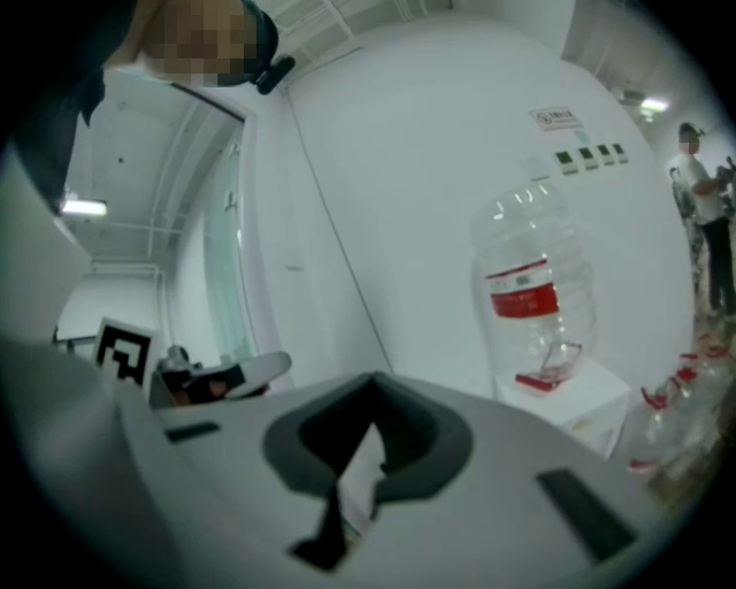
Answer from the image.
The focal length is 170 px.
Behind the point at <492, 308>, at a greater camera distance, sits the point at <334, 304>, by 21.6 cm.
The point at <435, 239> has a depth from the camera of 51.4 cm.
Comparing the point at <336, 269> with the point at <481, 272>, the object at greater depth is the point at <336, 269>.
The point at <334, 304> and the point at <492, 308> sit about 55.1 cm from each other.
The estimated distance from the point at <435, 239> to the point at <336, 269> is 37.4 cm.
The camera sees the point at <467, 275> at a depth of 48.2 cm.
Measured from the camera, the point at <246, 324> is 48.2 cm away.
